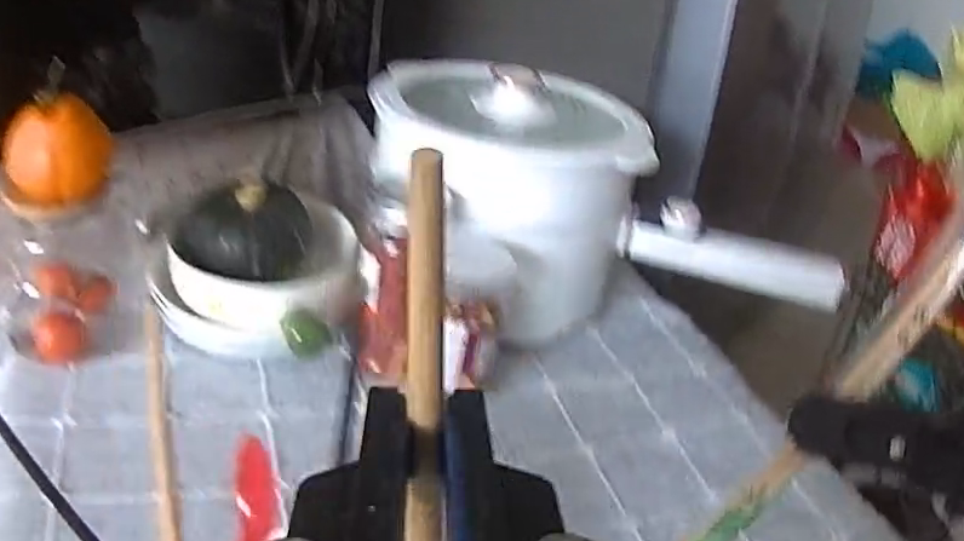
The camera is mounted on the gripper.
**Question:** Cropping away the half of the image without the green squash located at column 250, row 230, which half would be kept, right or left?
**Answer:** left

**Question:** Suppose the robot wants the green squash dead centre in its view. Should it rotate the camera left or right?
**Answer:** left

